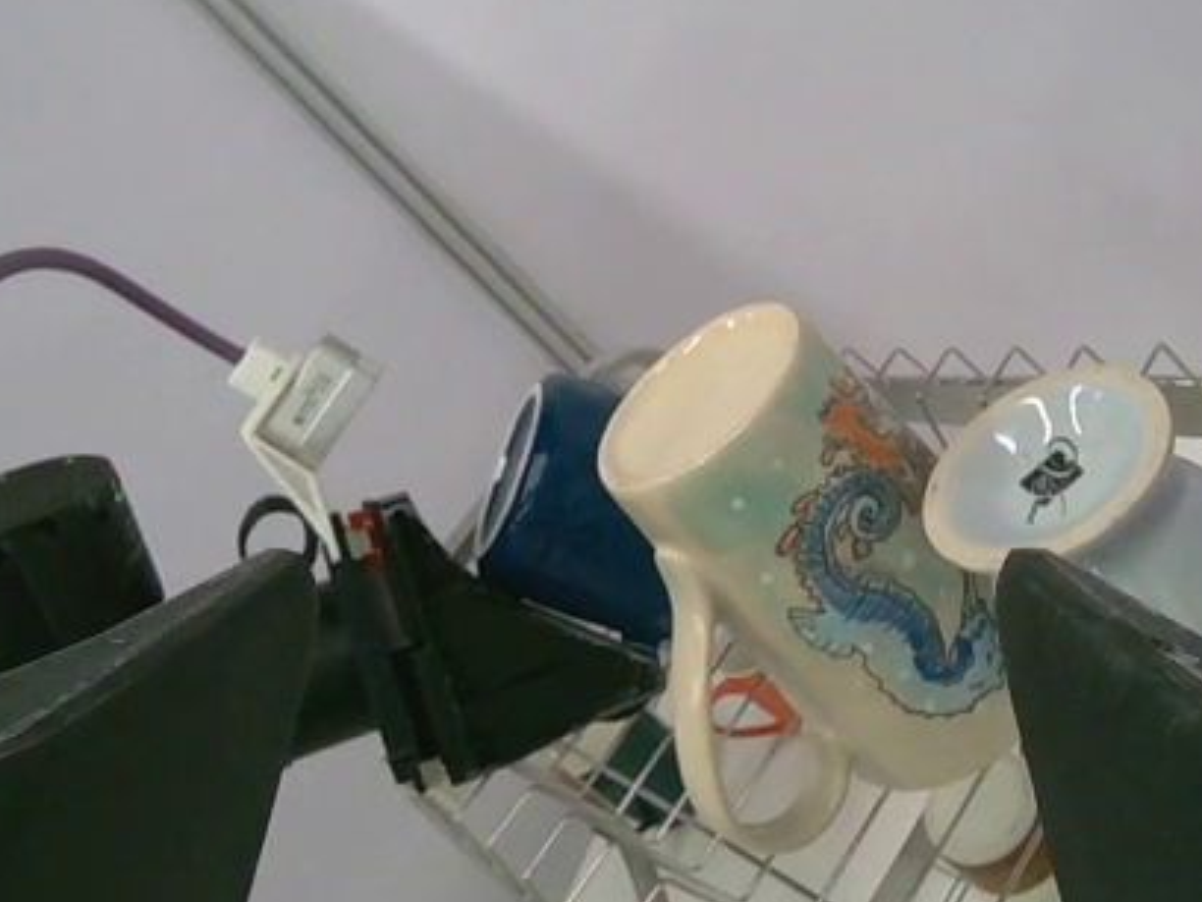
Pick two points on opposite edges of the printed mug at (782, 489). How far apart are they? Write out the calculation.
Actual size ≈ 14.6 cm
Edge pixels: (733, 310), (859, 771)
Size in the image = √((859 - 733)² + (771 - 310)²) = 478 px
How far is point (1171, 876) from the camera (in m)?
0.099
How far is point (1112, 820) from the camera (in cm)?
11.2
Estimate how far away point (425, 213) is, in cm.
103.2
